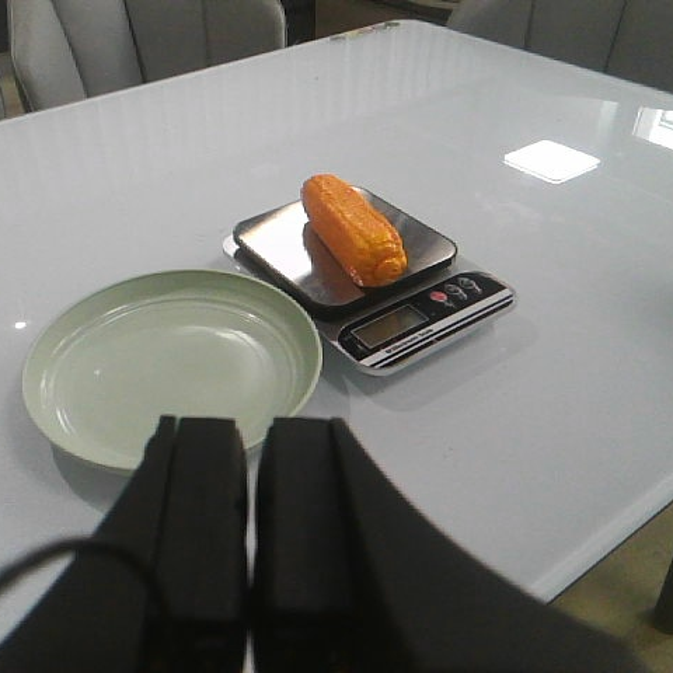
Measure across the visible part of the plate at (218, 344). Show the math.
Physical span ~ 19.4 cm
Edge pixels: (23, 394), (319, 339)
Span in the image = sqrt((319 - 23)**2 + (394 - 339)**2) = 301 px
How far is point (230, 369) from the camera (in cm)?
47.6
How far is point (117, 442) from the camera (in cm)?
42.3
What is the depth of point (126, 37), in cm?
119.5
